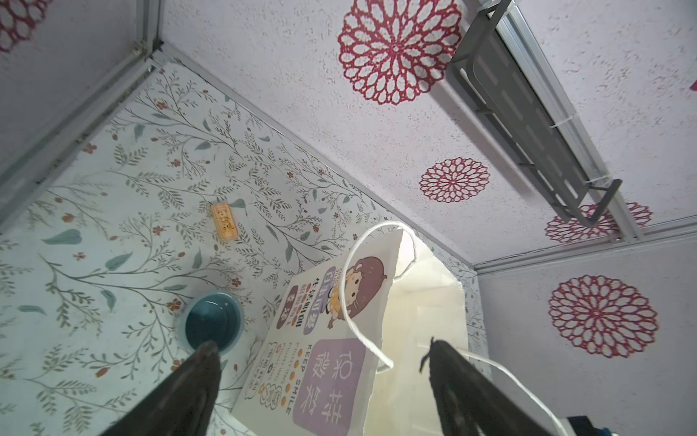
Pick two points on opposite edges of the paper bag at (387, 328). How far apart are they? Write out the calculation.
Real size ≈ 28.4 cm
Edges: (270, 328), (465, 328)
Size in the image = 465 − 270 = 195 px
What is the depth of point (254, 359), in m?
0.38
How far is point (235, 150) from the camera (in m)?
0.49
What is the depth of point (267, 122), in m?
0.56
